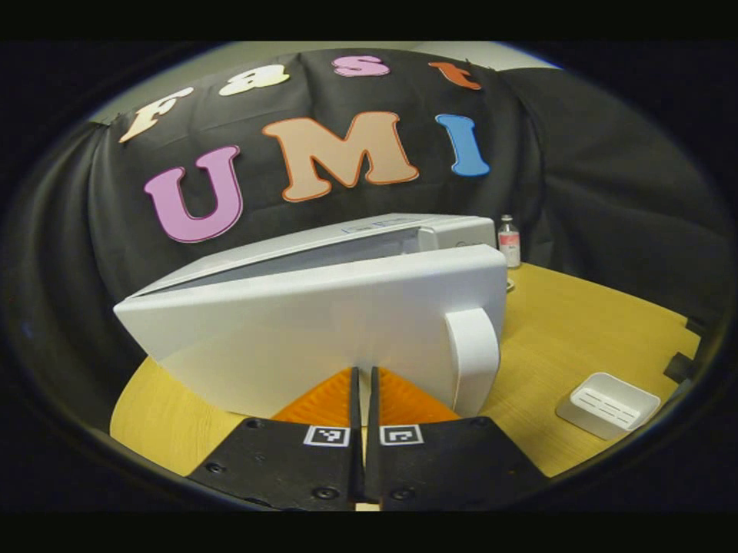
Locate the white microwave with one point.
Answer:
[458,230]

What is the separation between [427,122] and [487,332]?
70.1cm

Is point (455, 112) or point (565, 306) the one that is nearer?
point (565, 306)

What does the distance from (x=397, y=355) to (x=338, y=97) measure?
0.685 meters

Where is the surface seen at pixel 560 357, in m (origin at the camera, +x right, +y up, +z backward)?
(0.268, -0.127, -0.249)

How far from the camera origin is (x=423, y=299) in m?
0.122

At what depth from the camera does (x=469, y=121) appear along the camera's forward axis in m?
0.572

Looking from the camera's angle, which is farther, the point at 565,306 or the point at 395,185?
the point at 395,185

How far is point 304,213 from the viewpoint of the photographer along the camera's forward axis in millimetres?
565

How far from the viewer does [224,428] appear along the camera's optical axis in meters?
0.239

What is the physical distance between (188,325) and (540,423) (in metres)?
0.341

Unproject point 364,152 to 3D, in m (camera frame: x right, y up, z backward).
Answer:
(-0.012, 0.356, -0.548)

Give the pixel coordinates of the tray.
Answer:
(608, 405)

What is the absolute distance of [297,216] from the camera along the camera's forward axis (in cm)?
56.3

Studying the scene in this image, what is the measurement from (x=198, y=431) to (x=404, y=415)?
0.356 metres

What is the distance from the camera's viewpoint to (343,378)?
0.128m

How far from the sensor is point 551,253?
2.353 ft

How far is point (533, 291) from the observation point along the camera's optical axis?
1.425ft

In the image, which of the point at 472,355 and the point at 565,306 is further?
the point at 565,306
